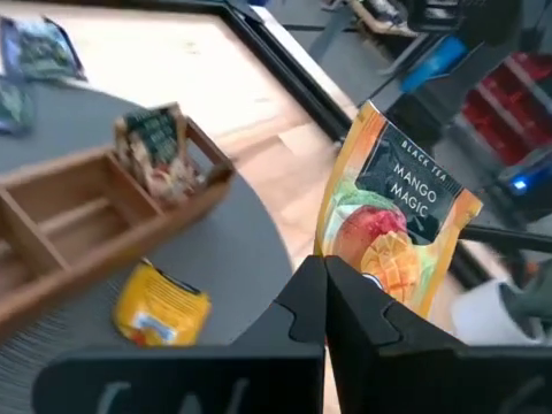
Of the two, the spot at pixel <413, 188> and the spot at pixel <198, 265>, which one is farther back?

The spot at pixel <198, 265> is further away.

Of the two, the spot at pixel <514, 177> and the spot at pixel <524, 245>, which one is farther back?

The spot at pixel <514, 177> is further away.

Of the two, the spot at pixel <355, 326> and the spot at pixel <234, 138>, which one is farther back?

The spot at pixel <234, 138> is further away.

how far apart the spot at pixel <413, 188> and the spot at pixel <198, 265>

Close to 24.6 centimeters.

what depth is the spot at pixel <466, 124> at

Approximately 392.6 centimeters.

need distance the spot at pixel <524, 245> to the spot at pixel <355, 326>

Somewhere around 56.4 centimeters.

